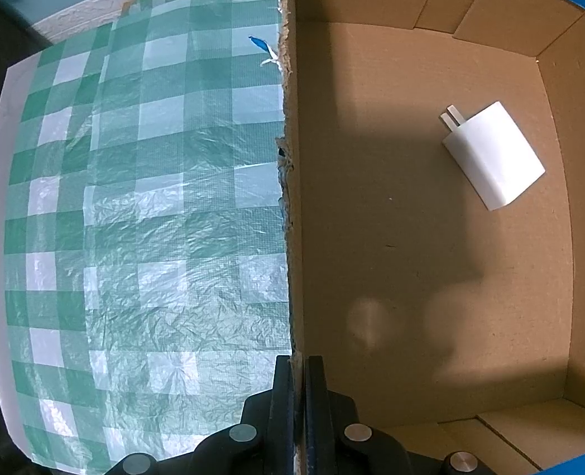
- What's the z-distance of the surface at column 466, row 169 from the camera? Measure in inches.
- around 8.0 in
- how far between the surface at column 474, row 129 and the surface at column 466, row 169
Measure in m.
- around 0.028 m
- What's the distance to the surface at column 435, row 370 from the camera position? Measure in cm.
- around 19.9 cm
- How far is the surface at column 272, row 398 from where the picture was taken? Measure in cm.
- around 8.5 cm
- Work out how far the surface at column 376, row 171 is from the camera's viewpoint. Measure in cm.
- around 21.4 cm
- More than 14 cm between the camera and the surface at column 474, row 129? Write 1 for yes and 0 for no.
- 1
